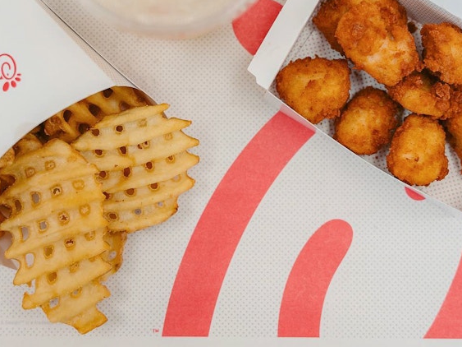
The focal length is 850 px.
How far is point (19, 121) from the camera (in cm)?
36.5
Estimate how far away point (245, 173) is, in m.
0.423
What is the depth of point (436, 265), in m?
0.424
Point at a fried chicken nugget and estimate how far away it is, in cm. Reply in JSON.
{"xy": [377, 34], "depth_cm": 38.5}
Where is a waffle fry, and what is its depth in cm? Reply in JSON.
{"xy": [57, 233], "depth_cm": 36.0}
